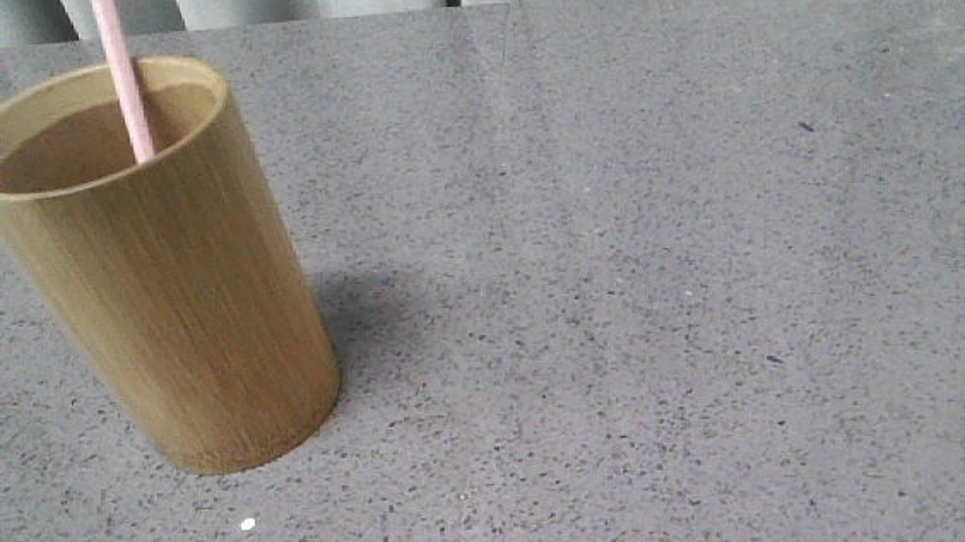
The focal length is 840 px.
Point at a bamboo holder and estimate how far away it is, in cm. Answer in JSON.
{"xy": [161, 259], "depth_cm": 24.9}
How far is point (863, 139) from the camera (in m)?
0.434
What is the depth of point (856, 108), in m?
0.455
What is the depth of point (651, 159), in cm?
44.2
